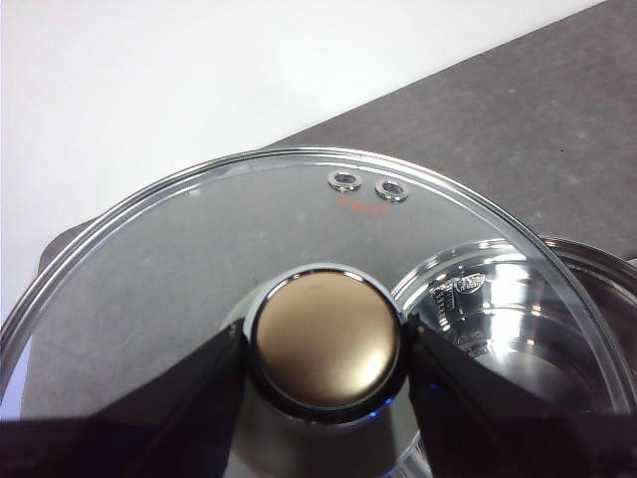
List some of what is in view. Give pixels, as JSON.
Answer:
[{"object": "glass lid", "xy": [198, 259]}]

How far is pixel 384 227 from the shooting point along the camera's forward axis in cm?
18.8

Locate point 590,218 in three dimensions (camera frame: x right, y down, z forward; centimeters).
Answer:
(32.4, -2.6, 55.7)

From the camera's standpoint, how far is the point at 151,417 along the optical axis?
7.9 centimetres

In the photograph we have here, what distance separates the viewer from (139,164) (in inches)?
30.73

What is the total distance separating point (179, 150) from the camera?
786 millimetres

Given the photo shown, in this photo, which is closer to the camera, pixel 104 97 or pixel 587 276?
pixel 587 276

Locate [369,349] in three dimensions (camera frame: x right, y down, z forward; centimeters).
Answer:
(1.1, 2.7, 11.1)

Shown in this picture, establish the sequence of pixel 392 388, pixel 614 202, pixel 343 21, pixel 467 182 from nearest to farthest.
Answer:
pixel 392 388
pixel 614 202
pixel 467 182
pixel 343 21

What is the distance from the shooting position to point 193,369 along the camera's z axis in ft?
0.318

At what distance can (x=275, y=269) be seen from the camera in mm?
177

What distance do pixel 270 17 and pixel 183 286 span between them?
626 mm

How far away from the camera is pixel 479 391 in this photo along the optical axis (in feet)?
0.286

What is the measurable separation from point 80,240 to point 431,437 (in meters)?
0.144

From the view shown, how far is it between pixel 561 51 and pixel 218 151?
62.9 centimetres

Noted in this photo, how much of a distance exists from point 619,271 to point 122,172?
28.82 inches

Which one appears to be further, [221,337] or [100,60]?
[100,60]

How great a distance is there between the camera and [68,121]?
27.44 inches
